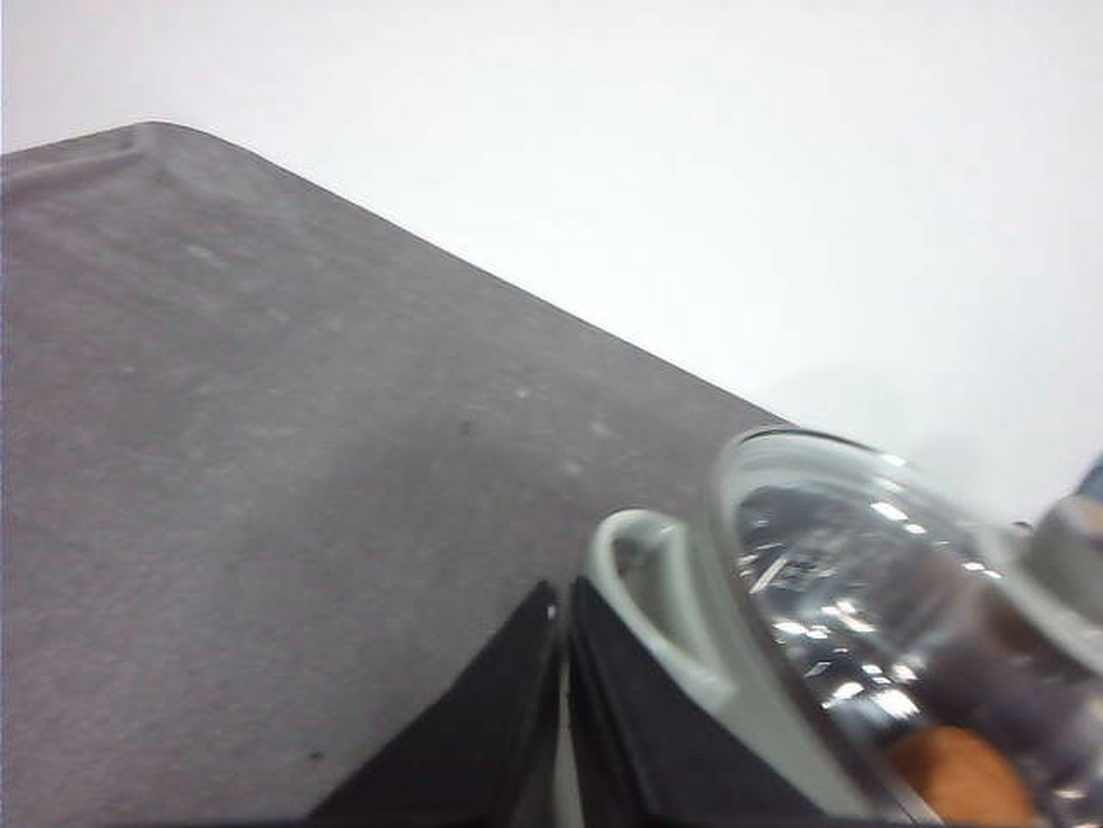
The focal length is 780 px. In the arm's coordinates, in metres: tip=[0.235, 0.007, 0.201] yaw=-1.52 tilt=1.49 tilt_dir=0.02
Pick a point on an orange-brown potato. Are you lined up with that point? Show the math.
Orange-brown potato: at (965, 777)
Going straight down, the gripper lands: below the image
Error right in the image ~ 0.189 m
Error up in the image ~ 0.094 m
Image right, in the arm's axes = (cos(yaw), sin(yaw)) = (cos(-1.52), sin(-1.52)) = (0.051, -0.999)
Image up, in the arm's axes = (-sin(yaw), cos(yaw)) = (0.999, 0.051)
Move = error right * image right + error up * image up = 0.189 * (0.051, -0.999) + 0.094 * (0.999, 0.051) = (0.104, -0.184) m
New position = tip + move = (0.235, 0.007) + (0.104, -0.184) = (0.339, -0.177) m
Distance to move = sqrt(0.104**2 + (-0.184)**2) = 0.211 m
Lined up (within 0.02 m)? 0.211 >= 0.02, so no
